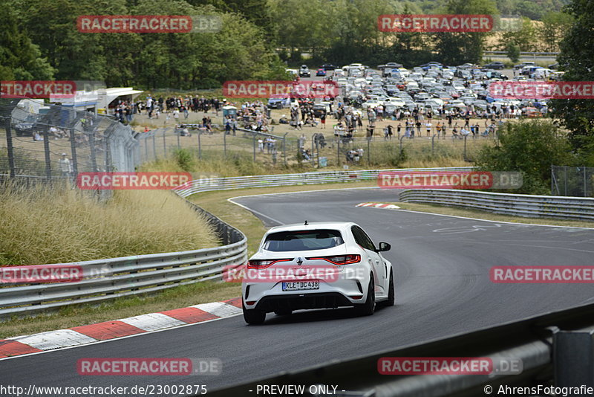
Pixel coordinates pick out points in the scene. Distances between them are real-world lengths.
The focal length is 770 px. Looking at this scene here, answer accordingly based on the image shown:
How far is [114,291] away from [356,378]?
1164 cm

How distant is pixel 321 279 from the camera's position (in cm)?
1059

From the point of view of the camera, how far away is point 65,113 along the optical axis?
17.1 m

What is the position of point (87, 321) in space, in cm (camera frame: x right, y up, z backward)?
(-327, -192, -1206)

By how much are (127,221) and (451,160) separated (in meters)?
46.8

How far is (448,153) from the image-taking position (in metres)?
61.3

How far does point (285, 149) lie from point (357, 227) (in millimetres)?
47382

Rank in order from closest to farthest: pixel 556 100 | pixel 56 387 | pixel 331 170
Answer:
1. pixel 56 387
2. pixel 556 100
3. pixel 331 170

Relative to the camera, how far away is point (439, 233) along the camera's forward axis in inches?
1059

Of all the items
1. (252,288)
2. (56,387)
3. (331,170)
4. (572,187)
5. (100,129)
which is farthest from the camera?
(331,170)

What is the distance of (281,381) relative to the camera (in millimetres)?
2980

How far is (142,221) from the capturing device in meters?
17.6

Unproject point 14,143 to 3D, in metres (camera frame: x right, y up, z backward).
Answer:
(-5.46, 1.06, -14.90)

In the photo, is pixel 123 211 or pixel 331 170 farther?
pixel 331 170

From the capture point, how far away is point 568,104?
3919cm

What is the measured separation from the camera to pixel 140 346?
31.5ft

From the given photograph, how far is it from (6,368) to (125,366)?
1391 millimetres

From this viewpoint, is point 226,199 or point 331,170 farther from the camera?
point 331,170

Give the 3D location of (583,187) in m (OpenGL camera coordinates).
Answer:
(10.79, 0.41, -29.03)

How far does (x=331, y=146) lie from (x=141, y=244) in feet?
146

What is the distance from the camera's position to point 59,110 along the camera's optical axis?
16.6 m

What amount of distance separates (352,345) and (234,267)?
9.52 metres

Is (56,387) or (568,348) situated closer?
(568,348)
